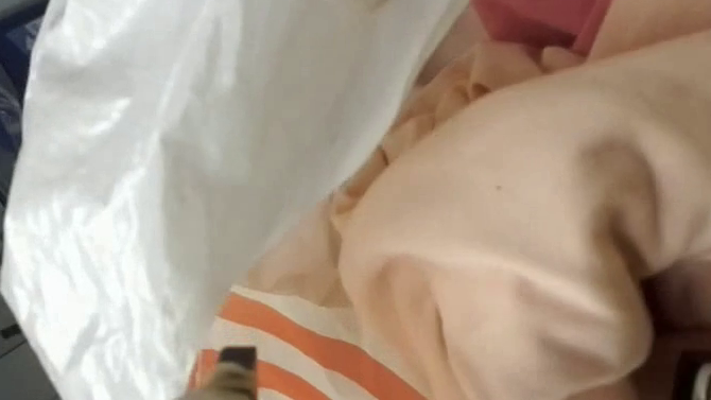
Which has the larger depth value, point (20, 53) or point (671, 178)? point (20, 53)
Which is closest to the camera between point (87, 244) and point (243, 32)? point (243, 32)
Between point (641, 208) and point (87, 244), how far is it (cm)? No need to be exact. Leave out the unit. 12
Need the closer of point (59, 81) and point (641, 208) to the camera. point (641, 208)
So how far away from us is point (272, 65) in this picture (cm)? No need to be exact. Leave out the unit. 16
If you measured straight from point (59, 81) to point (20, 53) with a ruler, what would you get (cm)? No need to be exact. Leave out the unit. 363
